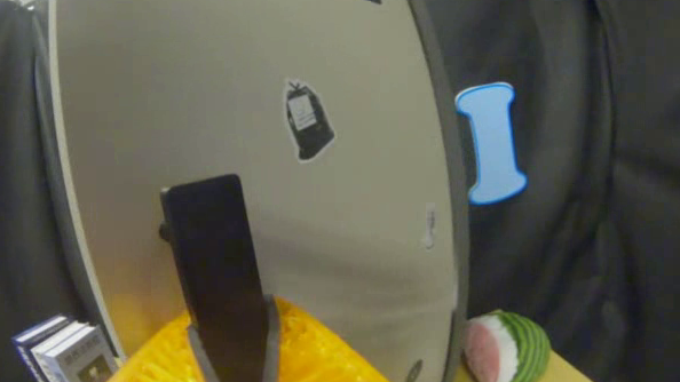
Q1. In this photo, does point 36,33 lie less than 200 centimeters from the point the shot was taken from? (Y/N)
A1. Y

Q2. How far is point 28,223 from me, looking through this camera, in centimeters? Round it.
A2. approx. 74 centimeters

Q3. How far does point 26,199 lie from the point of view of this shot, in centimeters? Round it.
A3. approx. 75 centimeters

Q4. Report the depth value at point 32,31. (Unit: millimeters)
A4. approx. 785 millimeters

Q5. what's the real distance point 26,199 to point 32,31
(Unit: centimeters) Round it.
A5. approx. 64 centimeters

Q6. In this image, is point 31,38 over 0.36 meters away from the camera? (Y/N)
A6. Y

